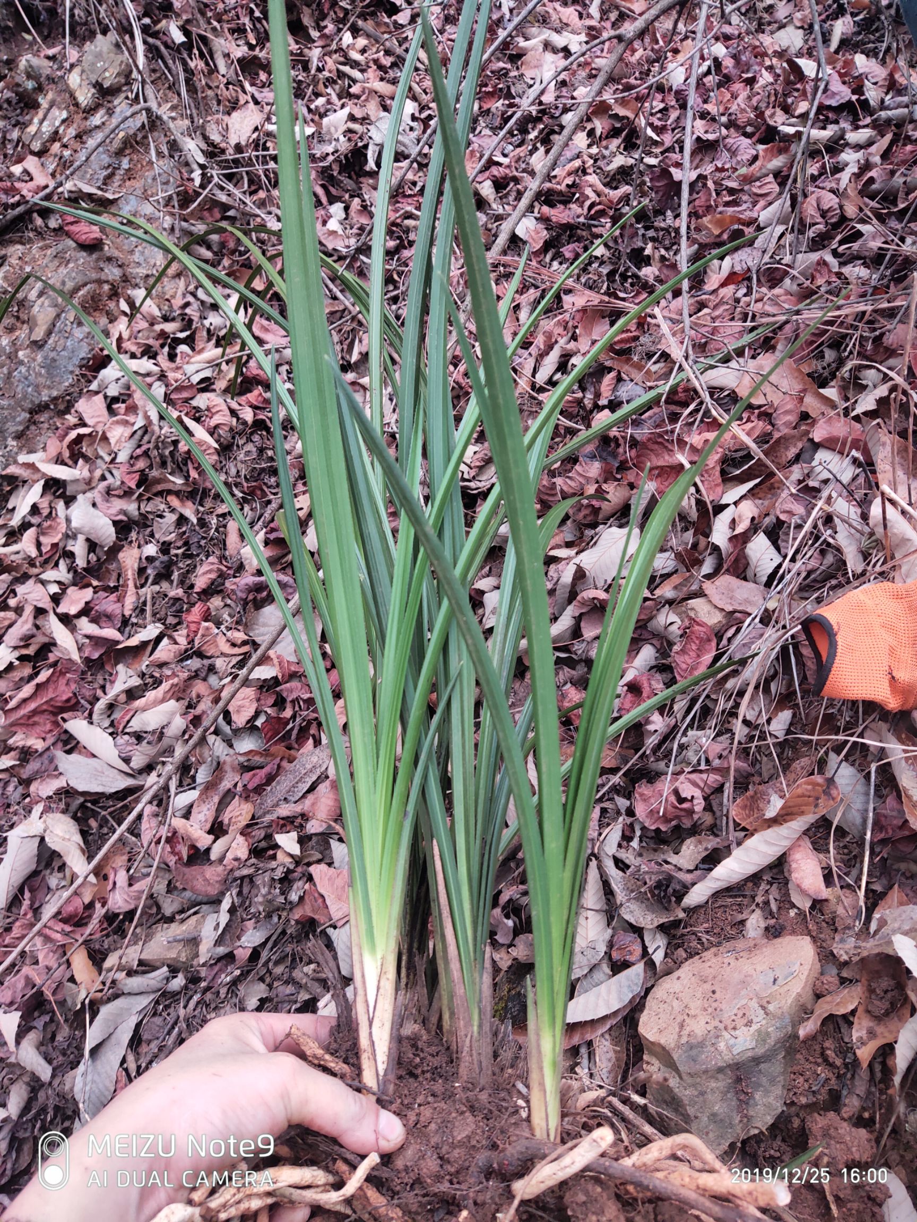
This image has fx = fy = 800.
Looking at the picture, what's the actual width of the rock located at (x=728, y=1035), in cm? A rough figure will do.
Best guess: 7 centimetres.
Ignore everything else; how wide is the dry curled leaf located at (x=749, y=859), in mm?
That'd be about 16 millimetres.
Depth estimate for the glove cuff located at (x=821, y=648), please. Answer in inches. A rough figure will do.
The camera is 16 inches from the glove cuff located at (x=821, y=648).
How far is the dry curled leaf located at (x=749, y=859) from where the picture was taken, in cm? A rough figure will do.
Around 40 centimetres.
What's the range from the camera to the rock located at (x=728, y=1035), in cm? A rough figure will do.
The rock located at (x=728, y=1035) sits about 34 centimetres away.
